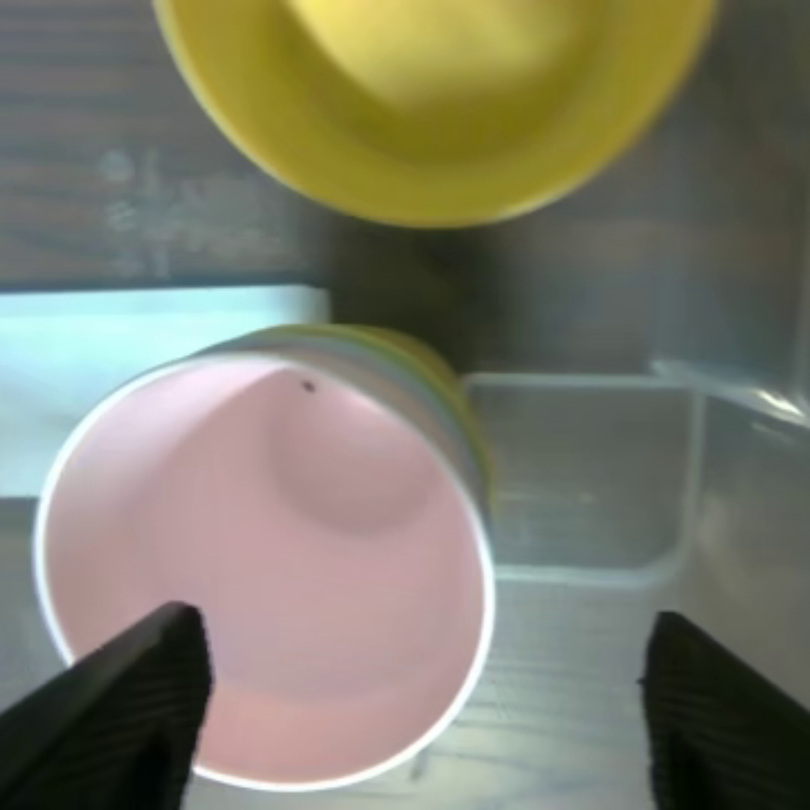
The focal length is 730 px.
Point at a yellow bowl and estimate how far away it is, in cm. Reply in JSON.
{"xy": [435, 111], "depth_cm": 20.0}
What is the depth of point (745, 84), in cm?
21.2
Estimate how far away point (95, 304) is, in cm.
24.2
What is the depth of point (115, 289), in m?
0.240
